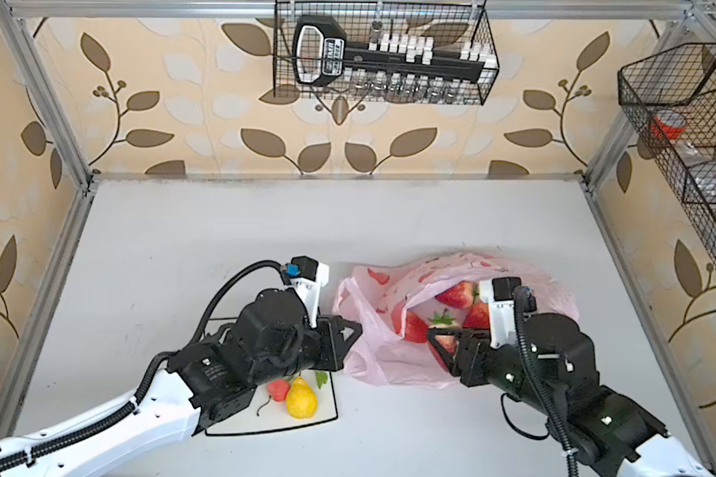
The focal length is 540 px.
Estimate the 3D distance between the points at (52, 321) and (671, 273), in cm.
116.5
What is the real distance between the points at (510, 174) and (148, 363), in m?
0.993
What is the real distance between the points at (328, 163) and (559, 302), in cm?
68.4
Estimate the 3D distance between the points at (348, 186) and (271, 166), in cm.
18.7
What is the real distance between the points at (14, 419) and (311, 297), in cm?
58.5
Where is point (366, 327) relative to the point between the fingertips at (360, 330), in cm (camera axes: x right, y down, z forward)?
0.9, -0.3, 0.9
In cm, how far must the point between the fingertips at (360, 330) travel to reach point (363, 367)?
5.1
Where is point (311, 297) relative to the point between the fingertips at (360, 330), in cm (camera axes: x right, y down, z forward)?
-7.1, -5.4, -6.5
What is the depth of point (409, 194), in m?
1.228
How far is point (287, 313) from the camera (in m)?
0.582
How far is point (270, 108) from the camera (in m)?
1.112
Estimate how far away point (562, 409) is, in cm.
58.6
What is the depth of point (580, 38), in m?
1.005
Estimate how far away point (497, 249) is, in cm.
110.3
